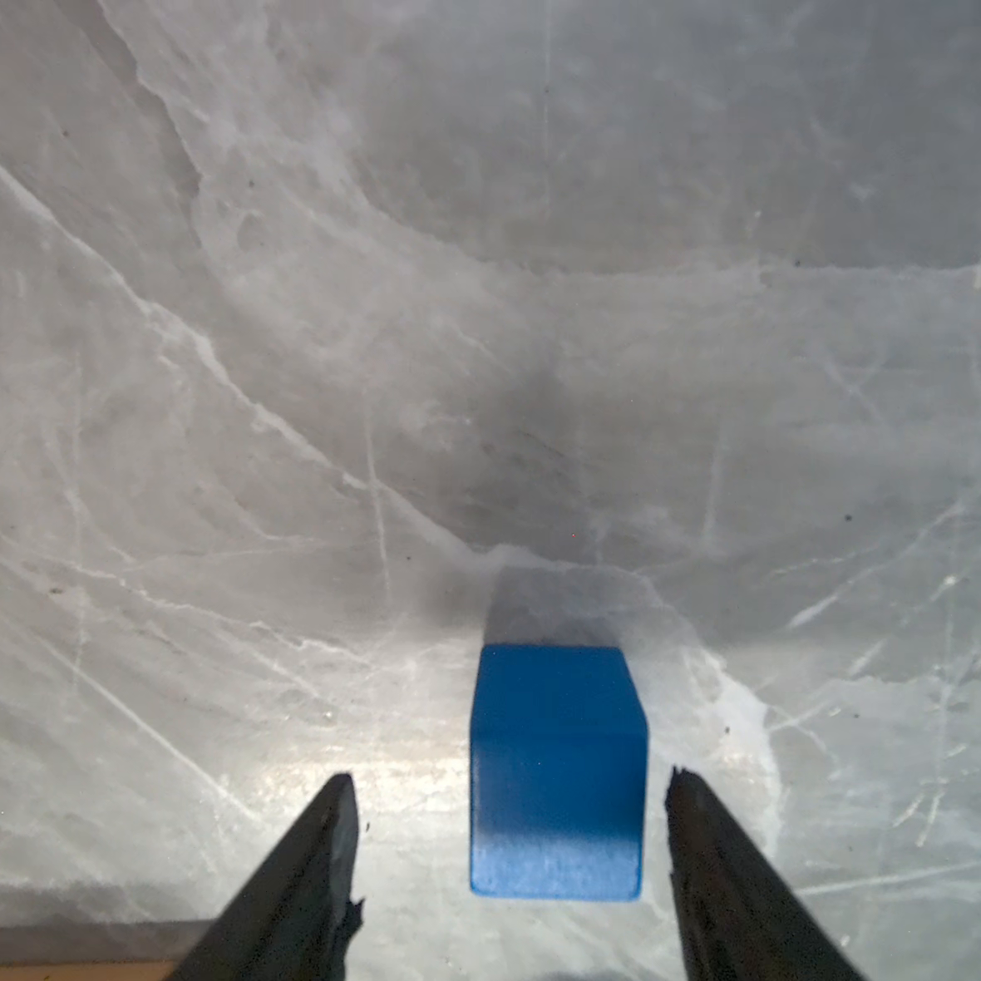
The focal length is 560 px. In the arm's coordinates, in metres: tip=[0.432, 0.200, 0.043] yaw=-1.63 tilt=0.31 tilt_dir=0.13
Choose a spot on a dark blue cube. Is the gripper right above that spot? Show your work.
Dark blue cube: pixel (554, 779)
Spot straight below the gripper: (507, 803)
Gap right in the picture ≈ 0.008 m
Gap up in the picture ≈ 0.005 m
Picture right, in the arm's axes = (cos(yaw), sin(yaw)) = (cos(-1.63), sin(-1.63)) = (-0.059, -0.998)
Picture up, in the arm's axes = (-sin(yaw), cos(yaw)) = (0.998, -0.059)
Move = gap right × picture right + gap up × picture up = 0.008 × (-0.059, -0.998) + 0.005 × (0.998, -0.059) = (0.005, -0.008) m
Target = tip + move = (0.432, 0.200) + (0.005, -0.008) = (0.437, 0.192) m
Distance to move = √(0.005² + (-0.008)²) = 0.009 m
Lined up (within 0.02 m)? 0.009 < 0.02, so yes
